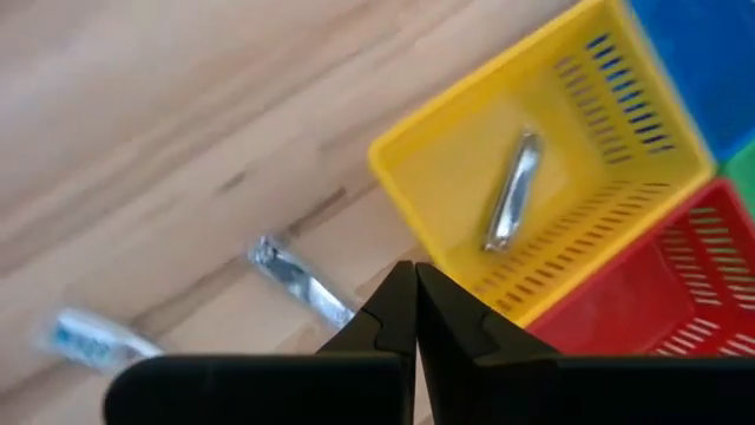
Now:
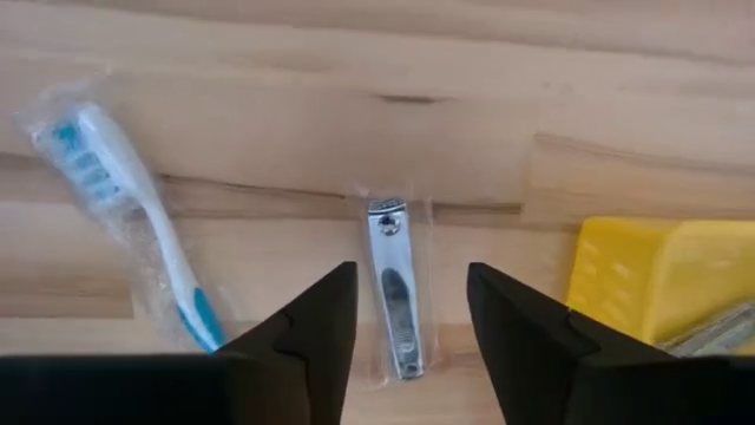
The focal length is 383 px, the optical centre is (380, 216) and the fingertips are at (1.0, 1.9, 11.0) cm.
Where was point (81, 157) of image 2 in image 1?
[77, 342]
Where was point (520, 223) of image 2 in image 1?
[350, 199]
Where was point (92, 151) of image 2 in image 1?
[79, 334]
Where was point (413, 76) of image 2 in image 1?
[226, 167]
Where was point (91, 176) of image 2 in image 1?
[88, 349]
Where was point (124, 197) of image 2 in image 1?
[115, 348]
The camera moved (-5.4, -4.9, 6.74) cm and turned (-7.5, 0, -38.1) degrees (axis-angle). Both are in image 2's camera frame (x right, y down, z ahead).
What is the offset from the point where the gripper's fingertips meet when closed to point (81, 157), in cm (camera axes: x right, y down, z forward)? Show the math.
Match in image 1: (77, 342)
Lens distortion: small
Without the rotation = (77, 342) rotated by (7.5, 0, 38.1) degrees = (80, 81)
Disparity in y = 81 - 157 = -76 px
Pixels from centre = 81 - 216 = -135 px
Depth = (focal length * move down - pixels from centre * move ahead) / disparity = (383 * (-4.9) - (-135) * 6.74) / (-76) = (-1876.7 - (-909.9)) / (-76) = -966.8 / (-76) = 12.7 cm
Right of the camera = (x - centre x) * depth / focal length = (81 - 380) * 12.7 / 383 = -9.9 cm
Down from the camera = (y - centre y) * depth / focal length = (157 - 216) * 12.7 / 383 = -2.0 cm
From the fingertips = (right, down, depth) - fingertips = (-9.9, -2.0, 12.7) - (1.0, 1.9, 11.0) = (-10.9, -3.9, 1.7) cm
Between the fingers? no
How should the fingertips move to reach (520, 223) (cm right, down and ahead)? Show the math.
Match in image 1: (350, 199)
Lens distortion: small
Without the rotation = (350, 199) rotated by (7.5, 0, 38.1) degrees = (383, 137)
Disparity in x = 383 - 520 = -137 px
Pixels from centre = 383 - 380 = 3 px
Depth = (focal length * move right - pixels from centre * move ahead) / disparity = (383 * (-5.4) - 3 * 6.74) / (-137) = (-2068.2 - 20.22) / (-137) = -2088.42 / (-137) = 15.2 cm
Right of the camera = (x - centre x) * depth / focal length = (520 - 380) * 15.2 / 383 = 5.6 cm
Down from the camera = (y - centre y) * depth / focal length = (223 - 216) * 15.2 / 383 = 0.3 cm
From the fingertips = (right, down, depth) - fingertips = (5.6, 0.3, 15.2) - (1.0, 1.9, 11.0) = (4.6, -1.6, 4.2) cm
Between the fingers? no
